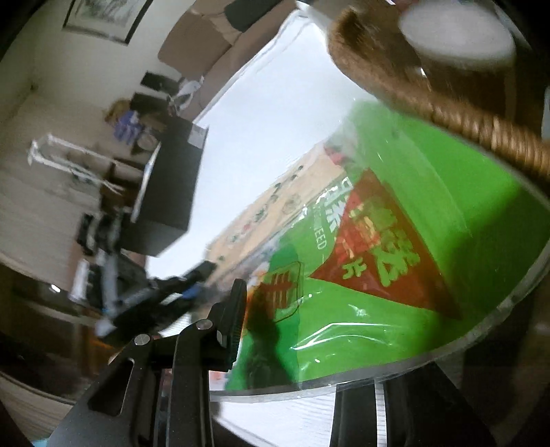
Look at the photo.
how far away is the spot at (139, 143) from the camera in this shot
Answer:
The camera is 1.718 m from the spot at (139, 143).
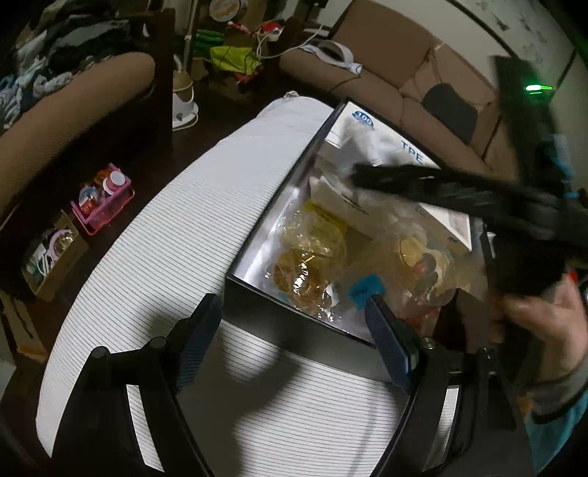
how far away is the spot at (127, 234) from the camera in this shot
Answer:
The camera is 0.206 m from the spot at (127, 234).
